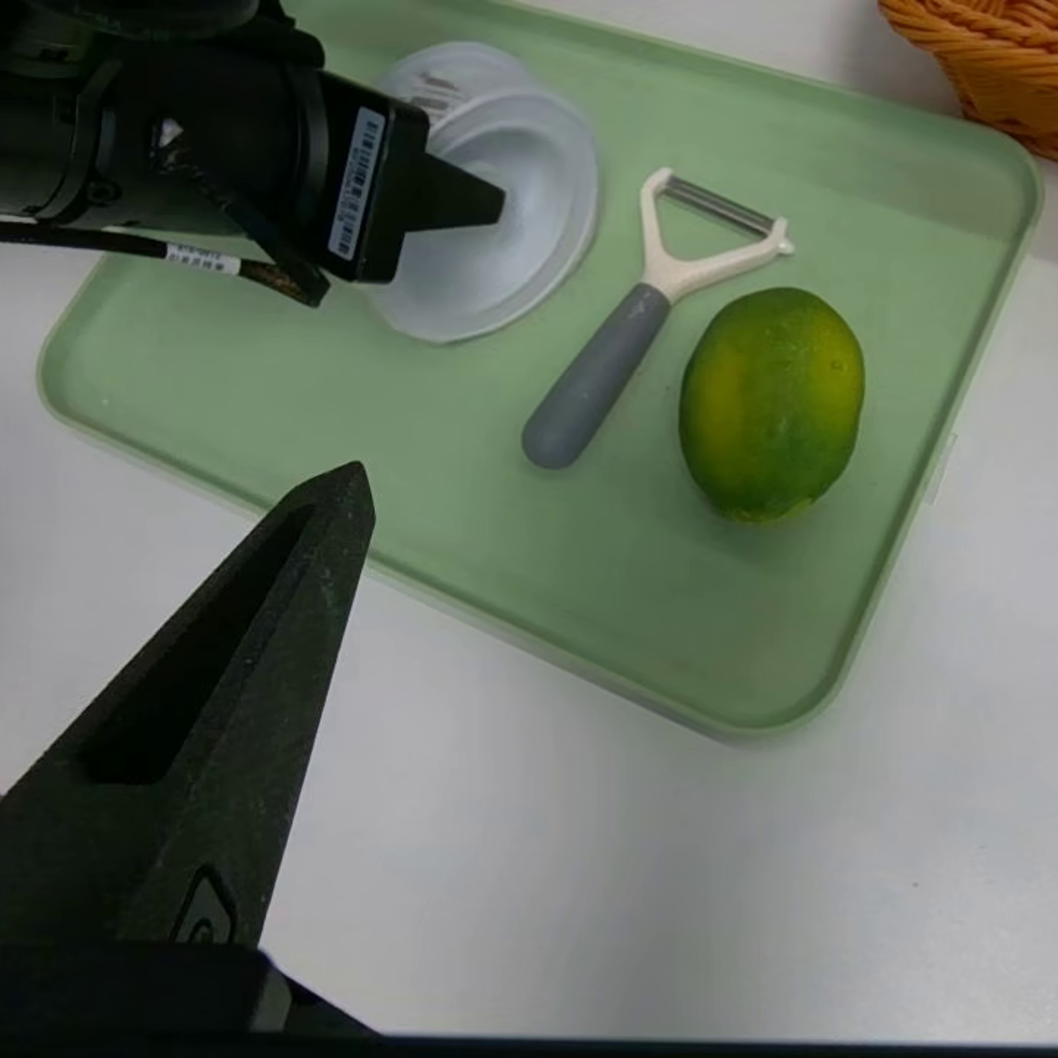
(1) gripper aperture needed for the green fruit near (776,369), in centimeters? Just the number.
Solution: 6.0
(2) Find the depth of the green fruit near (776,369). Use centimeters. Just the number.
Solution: 31.2
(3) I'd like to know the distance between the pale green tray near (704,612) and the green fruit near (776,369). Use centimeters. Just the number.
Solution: 9.6
